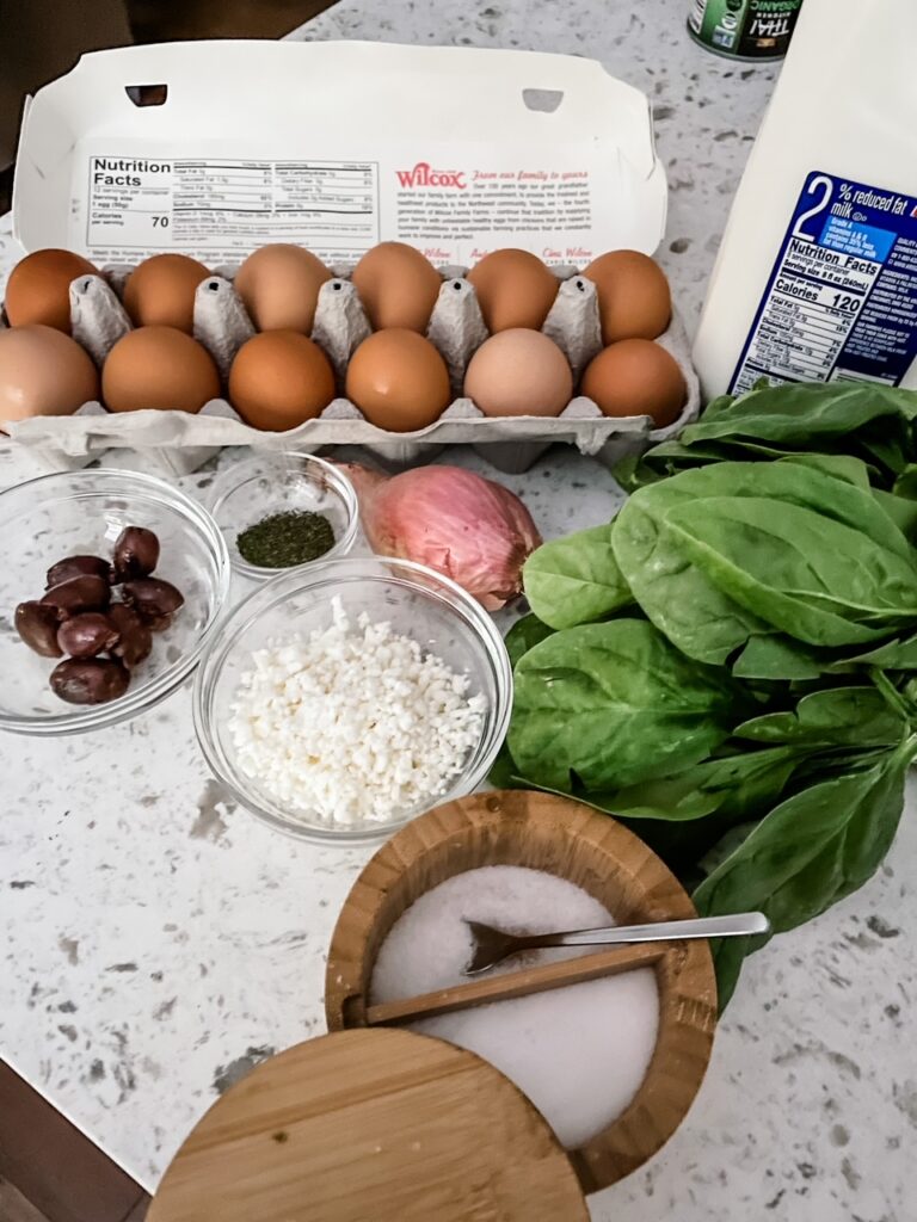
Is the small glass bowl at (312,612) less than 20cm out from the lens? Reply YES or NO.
NO
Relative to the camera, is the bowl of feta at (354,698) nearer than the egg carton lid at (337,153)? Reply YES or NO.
YES
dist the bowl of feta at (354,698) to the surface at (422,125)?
316mm
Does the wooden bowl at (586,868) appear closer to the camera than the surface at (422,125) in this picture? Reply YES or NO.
YES
